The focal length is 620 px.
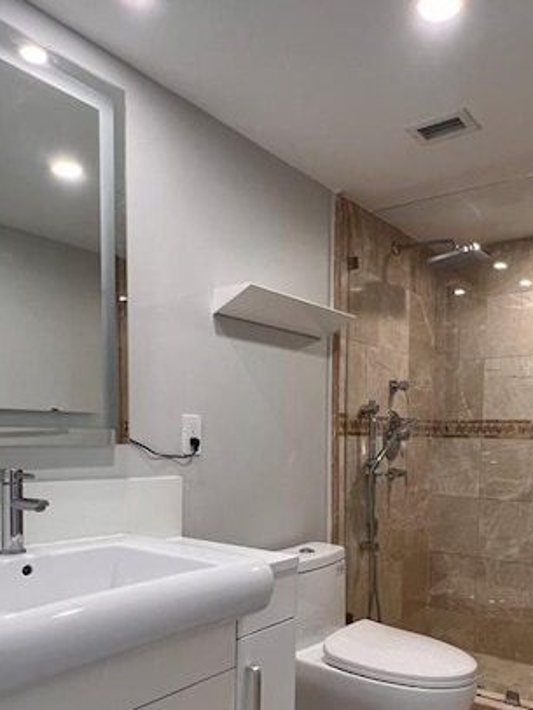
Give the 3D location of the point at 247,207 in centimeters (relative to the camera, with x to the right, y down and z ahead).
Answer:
(-5, -46, 223)

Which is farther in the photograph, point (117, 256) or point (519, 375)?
point (519, 375)

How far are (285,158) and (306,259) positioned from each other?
0.35 m

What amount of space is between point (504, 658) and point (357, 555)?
75 cm

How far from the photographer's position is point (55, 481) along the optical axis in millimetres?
1535

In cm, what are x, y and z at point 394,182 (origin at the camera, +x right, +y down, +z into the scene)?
(50, -63, 255)

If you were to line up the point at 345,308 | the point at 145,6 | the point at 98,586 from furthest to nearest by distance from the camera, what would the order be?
the point at 345,308 → the point at 145,6 → the point at 98,586

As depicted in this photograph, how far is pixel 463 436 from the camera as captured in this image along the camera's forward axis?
2900 millimetres

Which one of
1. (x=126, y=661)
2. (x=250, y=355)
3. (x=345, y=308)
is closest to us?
(x=126, y=661)

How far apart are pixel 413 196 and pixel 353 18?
3.67 feet

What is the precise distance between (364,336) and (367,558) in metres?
0.95

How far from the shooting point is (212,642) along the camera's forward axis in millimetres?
1234

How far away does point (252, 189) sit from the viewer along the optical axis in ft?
7.41

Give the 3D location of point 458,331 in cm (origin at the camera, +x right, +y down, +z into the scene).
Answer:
(92, -9, 296)

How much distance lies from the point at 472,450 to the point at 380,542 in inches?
26.1

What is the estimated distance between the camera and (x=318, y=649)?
1.92 meters

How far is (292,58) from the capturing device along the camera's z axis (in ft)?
5.96

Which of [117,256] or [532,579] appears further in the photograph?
[532,579]

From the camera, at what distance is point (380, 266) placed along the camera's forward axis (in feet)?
9.23

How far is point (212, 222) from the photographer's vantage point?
2078 mm

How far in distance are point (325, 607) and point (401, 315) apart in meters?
1.40

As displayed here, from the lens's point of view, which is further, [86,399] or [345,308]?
[345,308]

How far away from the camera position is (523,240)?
2699 mm
